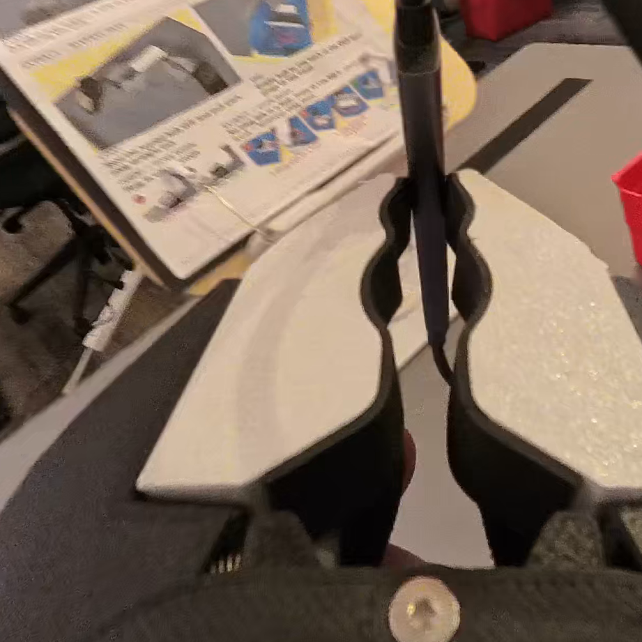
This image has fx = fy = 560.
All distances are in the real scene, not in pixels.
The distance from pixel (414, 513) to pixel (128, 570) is 0.385 meters.
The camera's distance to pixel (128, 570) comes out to 0.065 meters.
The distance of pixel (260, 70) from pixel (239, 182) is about 0.106 meters.
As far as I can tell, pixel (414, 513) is 0.425 meters from the camera.
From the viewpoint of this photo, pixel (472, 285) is 0.093 meters away.
